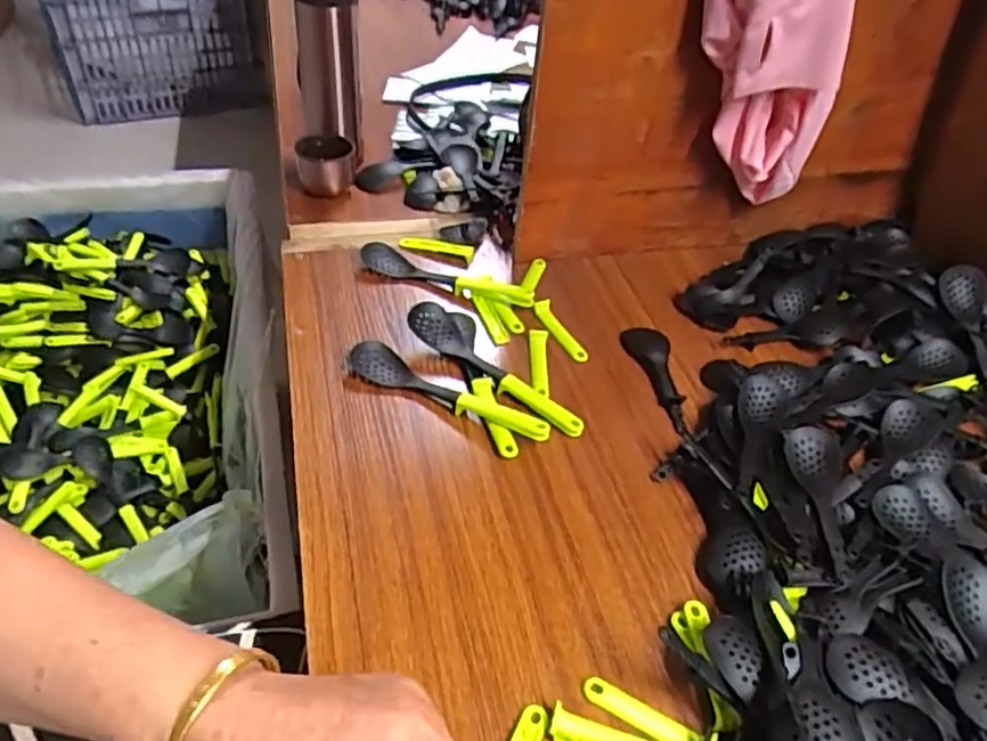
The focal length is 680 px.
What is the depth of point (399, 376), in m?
0.536
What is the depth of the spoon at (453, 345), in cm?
56.7
